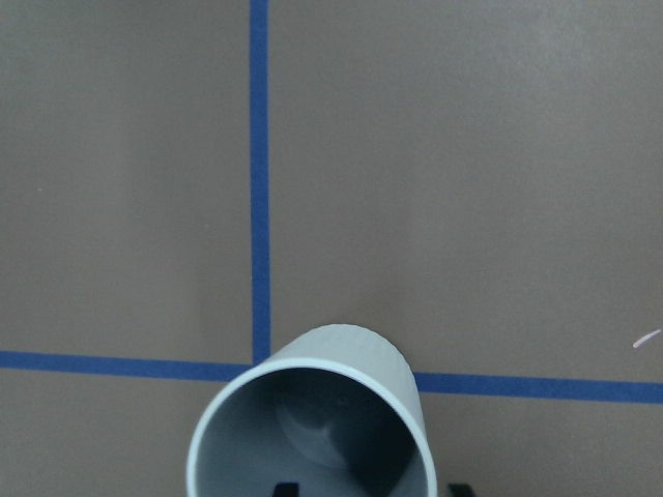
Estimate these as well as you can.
* **sensor-to-spot at (104, 250) distance (inches):** 10.4
* **est. distance the spot at (3, 133) to the spot at (141, 87) (inches):** 3.4
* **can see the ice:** No
* **cup position in the image:** (311, 358)
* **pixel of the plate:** No plate visible
